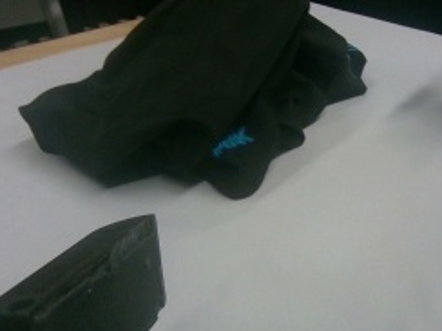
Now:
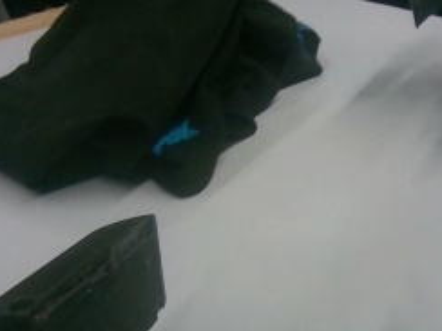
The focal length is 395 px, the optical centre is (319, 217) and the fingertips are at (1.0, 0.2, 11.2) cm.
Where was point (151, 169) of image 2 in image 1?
[206, 171]
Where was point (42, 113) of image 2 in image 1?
[116, 114]
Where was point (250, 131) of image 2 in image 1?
[299, 141]
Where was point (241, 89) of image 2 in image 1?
[292, 103]
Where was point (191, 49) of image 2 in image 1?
[254, 63]
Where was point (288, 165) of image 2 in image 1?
[334, 175]
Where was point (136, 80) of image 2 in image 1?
[203, 89]
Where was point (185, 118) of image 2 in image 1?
[242, 126]
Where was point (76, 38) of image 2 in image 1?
[147, 50]
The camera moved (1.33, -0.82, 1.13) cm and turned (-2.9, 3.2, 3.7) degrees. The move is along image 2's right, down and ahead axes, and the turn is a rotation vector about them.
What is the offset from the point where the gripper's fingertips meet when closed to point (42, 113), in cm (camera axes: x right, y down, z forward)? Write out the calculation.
Same point in image 1: (116, 114)
Lens distortion: small
With the camera's turn undone = (116, 114) rotated by (2.9, -3.2, -3.7) degrees = (77, 103)
Disparity in x = 77 - 42 = 35 px
Pixels from centre = 77 - 319 = -242 px
Depth = (focal length * move right - pixels from centre * move ahead) / disparity = (395 * 1.33 - (-242) * 1.13) / 35 = (525.35 - (-273.46)) / 35 = 798.81 / 35 = 22.8 cm
Right of the camera: about -16.2 cm
Down from the camera: about -6.1 cm
Offset = (right, down, depth) - fingertips = (-16.2, -6.1, 22.8) - (1.0, 0.2, 11.2) = (-17.2, -6.3, 11.6) cm
Between the fingers? no
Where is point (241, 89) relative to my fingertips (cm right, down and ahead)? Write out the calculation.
Same point in image 1: (292, 103)
Lens distortion: small
With the camera's turn undone = (292, 103) rotated by (2.9, -3.2, -3.7) degrees = (261, 83)
Disparity in x = 261 - 241 = 20 px
Pixels from centre = 261 - 319 = -58 px
Depth = (focal length * move right - pixels from centre * move ahead) / disparity = (395 * 1.33 - (-58) * 1.13) / 20 = (525.35 - (-65.54)) / 20 = 590.89 / 20 = 29.5 cm
Right of the camera = (x - centre x) * depth / focal length = (241 - 319) * 29.5 / 395 = -5.8 cm
Down from the camera = (y - centre y) * depth / focal length = (89 - 217) * 29.5 / 395 = -9.6 cm
Offset = (right, down, depth) - fingertips = (-5.8, -9.6, 29.5) - (1.0, 0.2, 11.2) = (-6.8, -9.8, 18.3) cm
Between the fingers? no
